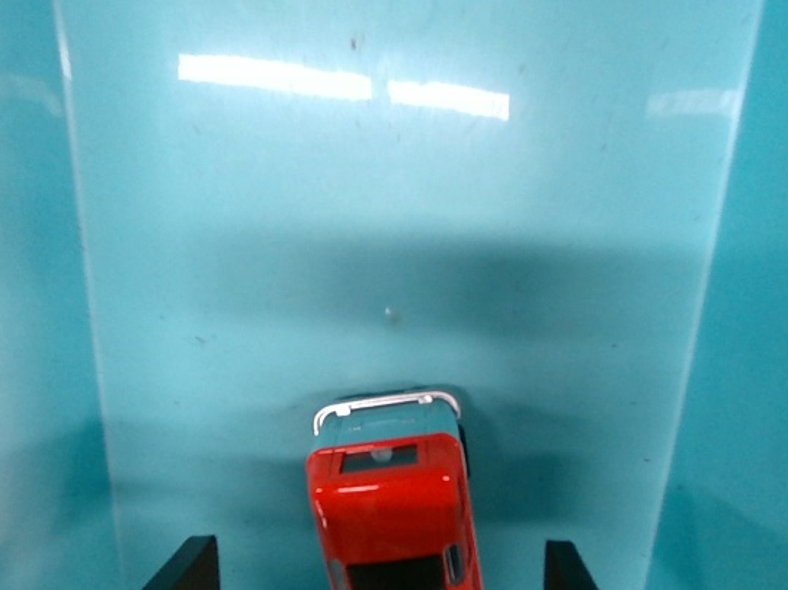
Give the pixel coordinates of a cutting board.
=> not in view
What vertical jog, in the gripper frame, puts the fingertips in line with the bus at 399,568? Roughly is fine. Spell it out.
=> down three millimetres
